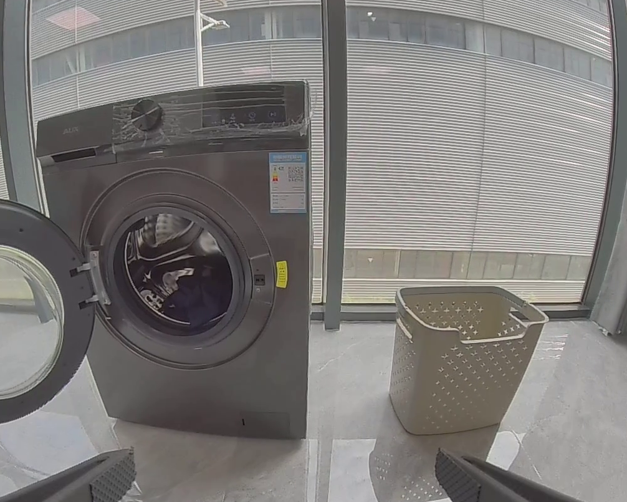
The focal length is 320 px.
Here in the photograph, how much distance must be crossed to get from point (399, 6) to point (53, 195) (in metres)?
1.319

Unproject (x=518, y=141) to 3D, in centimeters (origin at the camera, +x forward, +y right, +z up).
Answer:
(127.4, 88.6, 48.7)

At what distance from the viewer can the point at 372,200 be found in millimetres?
1337

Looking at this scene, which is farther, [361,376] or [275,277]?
[361,376]

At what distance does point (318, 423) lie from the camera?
2.750 ft

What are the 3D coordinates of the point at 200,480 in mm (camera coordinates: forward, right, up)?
(619, -259, -539)

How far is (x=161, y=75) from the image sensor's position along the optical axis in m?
1.188

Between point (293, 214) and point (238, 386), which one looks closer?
point (293, 214)

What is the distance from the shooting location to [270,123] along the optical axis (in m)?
0.541

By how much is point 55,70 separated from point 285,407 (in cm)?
172.1

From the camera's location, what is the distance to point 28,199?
1.210 metres

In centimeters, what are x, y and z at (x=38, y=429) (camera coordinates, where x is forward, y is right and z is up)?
(66.5, -81.5, -51.7)

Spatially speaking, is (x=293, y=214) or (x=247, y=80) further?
(x=247, y=80)

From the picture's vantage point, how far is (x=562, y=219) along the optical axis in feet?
4.543

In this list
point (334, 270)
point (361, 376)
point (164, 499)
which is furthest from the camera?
point (334, 270)

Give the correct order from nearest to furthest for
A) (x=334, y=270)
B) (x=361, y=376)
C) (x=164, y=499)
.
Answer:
(x=164, y=499)
(x=361, y=376)
(x=334, y=270)

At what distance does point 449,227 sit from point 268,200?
3.417 feet

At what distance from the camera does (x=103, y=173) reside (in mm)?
565

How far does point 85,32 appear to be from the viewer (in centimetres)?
110.1

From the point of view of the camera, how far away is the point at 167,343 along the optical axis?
684mm

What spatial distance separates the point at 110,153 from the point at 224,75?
32.93 inches

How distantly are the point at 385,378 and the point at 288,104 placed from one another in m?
0.891

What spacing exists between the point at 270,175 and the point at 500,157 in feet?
3.839
